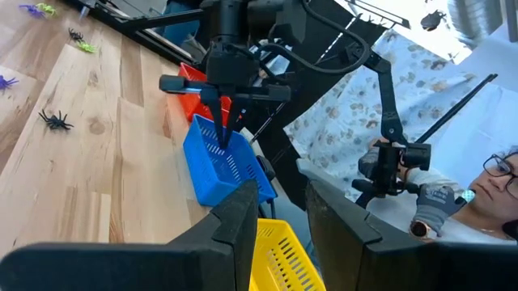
Question: Which way should the gripper move sideways to get away from the blue basket at pixel (211,170), left or right?
a: left b: right
Answer: b

Question: is the robot's hand on the left or right of the red basket at pixel (193,106) in this shot?
a: right b: left
Answer: a

Question: In comparison with the black spider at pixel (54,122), is the blue basket at pixel (211,170) positioned left or right in the photo?
a: right b: left
Answer: a

Question: To land on the black spider, should the blue basket at pixel (211,170) move up or down on screen?
a: up b: down
Answer: a

